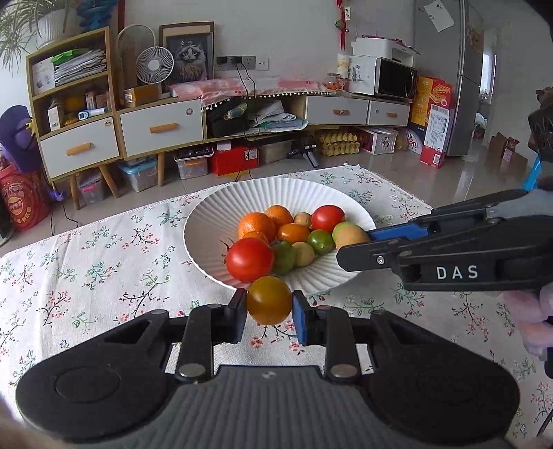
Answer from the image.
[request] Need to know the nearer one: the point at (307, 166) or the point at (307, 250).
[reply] The point at (307, 250)
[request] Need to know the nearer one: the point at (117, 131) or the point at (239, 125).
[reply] The point at (117, 131)
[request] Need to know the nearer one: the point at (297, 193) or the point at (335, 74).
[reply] The point at (297, 193)
